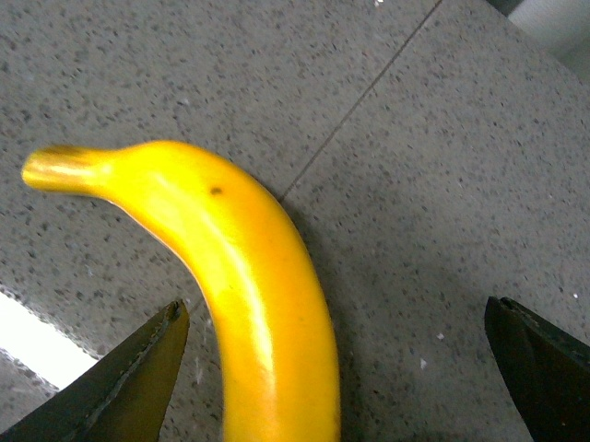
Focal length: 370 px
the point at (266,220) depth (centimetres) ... 12.5
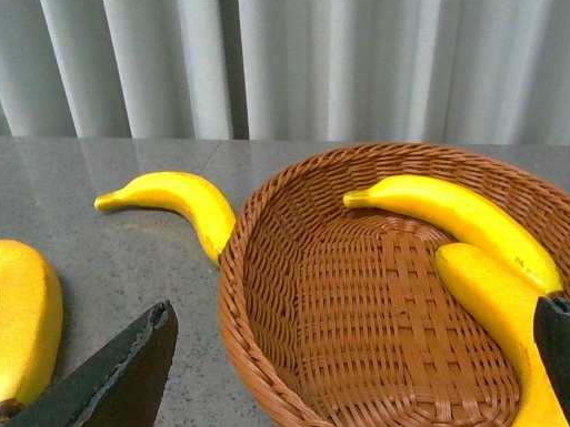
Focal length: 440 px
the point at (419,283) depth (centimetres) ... 33.9
